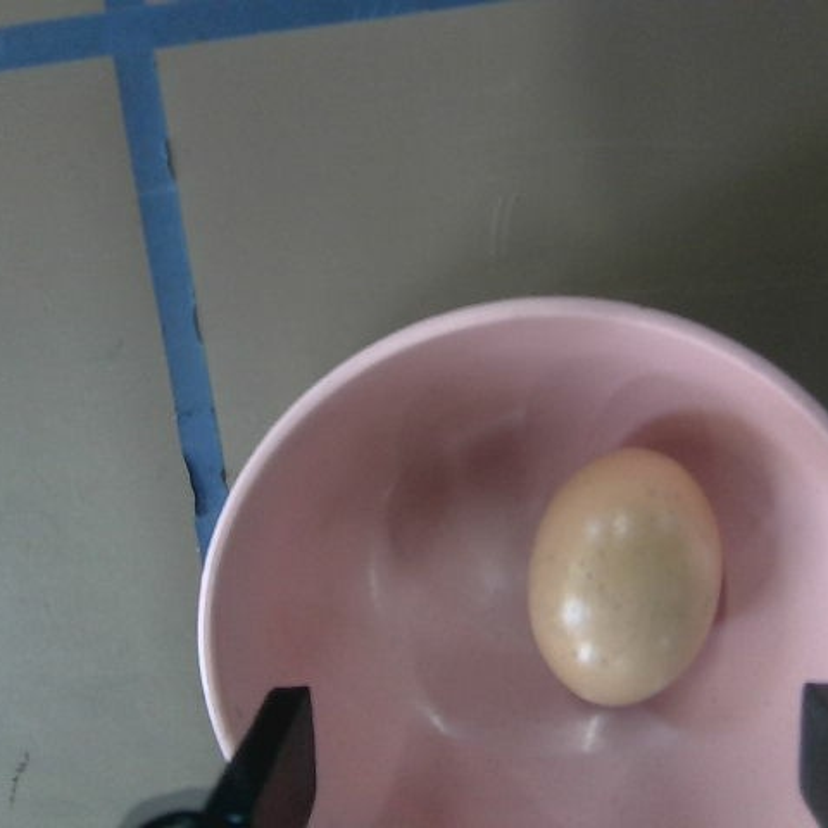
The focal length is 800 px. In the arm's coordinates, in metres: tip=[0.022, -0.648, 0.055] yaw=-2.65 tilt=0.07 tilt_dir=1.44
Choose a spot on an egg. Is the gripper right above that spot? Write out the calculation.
Egg: pixel (625, 578)
Spot straight below the gripper: (548, 664)
Error right in the picture ≈ 0.016 m
Error up in the picture ≈ 0.021 m
Picture right, in the arm's axes = (cos(yaw), sin(yaw)) = (cos(-2.65), sin(-2.65)) = (-0.882, -0.472)
Picture up, in the arm's axes = (-sin(yaw), cos(yaw)) = (0.472, -0.882)
Move = error right * picture right + error up * picture up = 0.016 * (-0.882, -0.472) + 0.021 * (0.472, -0.882) = (-0.004, -0.026) m
Target = tip + move = (0.022, -0.648) + (-0.004, -0.026) = (0.018, -0.674) m
Length of the move = sqrt((-0.004)^2 + (-0.026)^2) = 0.026 m
Lined up (within 0.02 m)? 0.026 >= 0.02, so no
